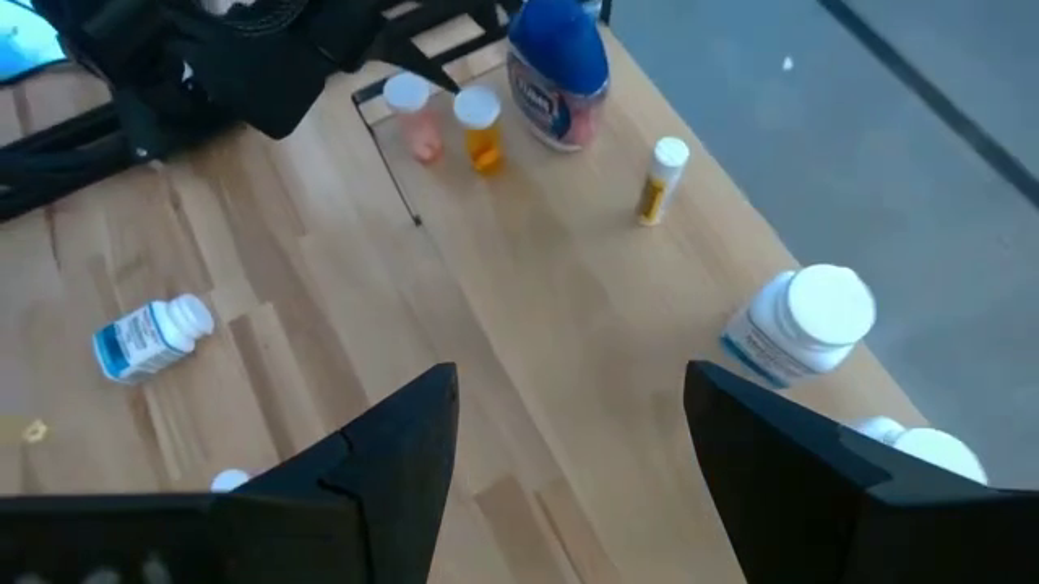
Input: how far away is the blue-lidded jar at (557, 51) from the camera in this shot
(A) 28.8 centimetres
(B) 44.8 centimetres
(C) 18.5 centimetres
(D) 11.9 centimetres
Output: A
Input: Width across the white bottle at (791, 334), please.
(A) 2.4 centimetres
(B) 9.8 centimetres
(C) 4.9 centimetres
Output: C
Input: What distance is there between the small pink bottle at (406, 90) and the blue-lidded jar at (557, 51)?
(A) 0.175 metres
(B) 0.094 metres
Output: B
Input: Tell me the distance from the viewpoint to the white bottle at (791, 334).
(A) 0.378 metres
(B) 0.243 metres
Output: B
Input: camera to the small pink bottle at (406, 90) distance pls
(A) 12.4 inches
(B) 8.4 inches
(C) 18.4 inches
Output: A
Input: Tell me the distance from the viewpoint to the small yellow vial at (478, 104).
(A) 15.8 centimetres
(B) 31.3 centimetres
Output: B
